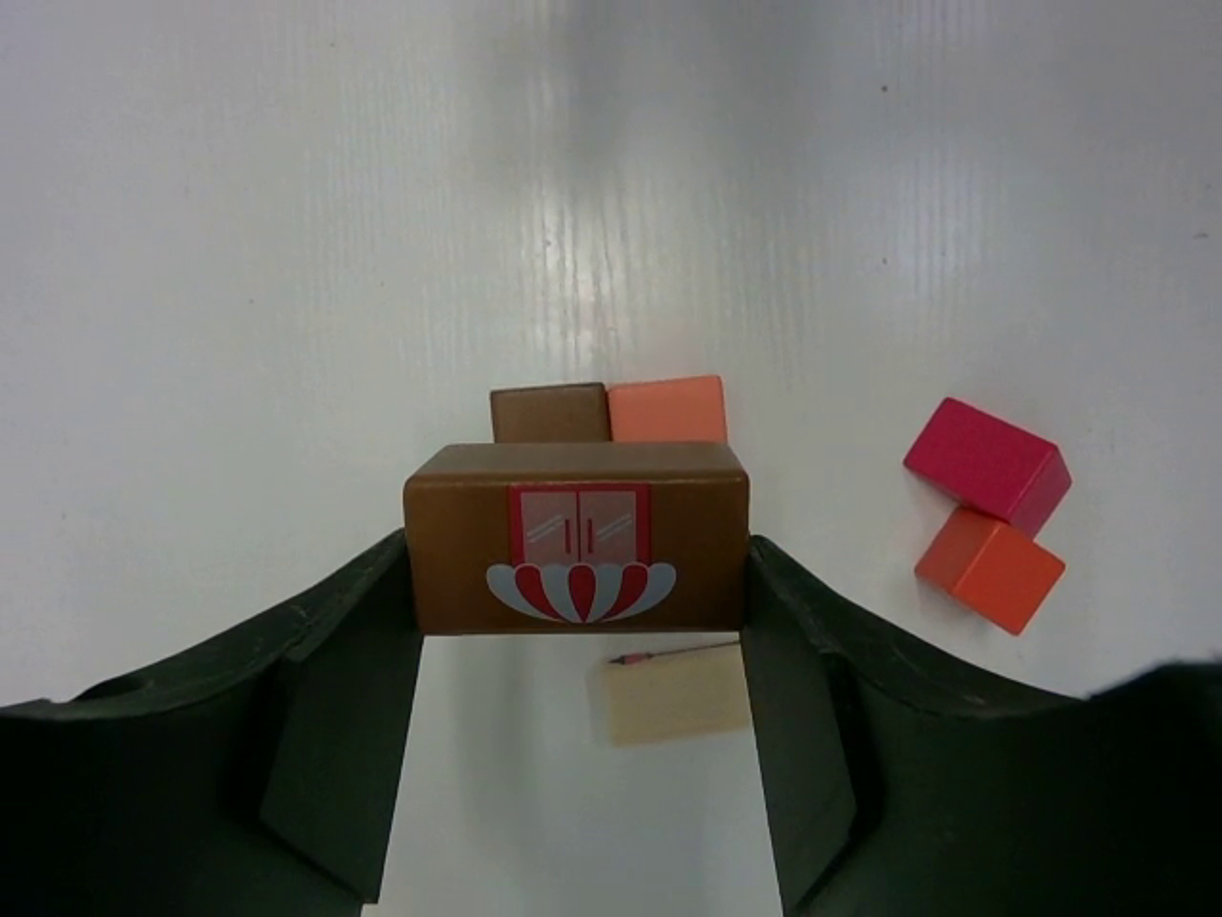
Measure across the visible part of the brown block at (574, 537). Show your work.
True size: about 5.8 cm
Edge pixels: (409, 539), (747, 535)
Size in the image = sqrt((747 - 409)^2 + (539 - 535)^2) = 338 px
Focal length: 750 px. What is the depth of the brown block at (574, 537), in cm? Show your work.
Depth = focal length * true size / size in the image = 750 * 5.8 / 338 = 12.9 cm
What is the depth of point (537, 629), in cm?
13.4
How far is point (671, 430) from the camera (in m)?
0.19
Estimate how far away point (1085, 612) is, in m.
0.28
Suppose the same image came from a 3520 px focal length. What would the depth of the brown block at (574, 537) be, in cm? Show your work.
Depth = focal length * true size / size in the image = 3520 * 5.8 / 338 = 60.4 cm
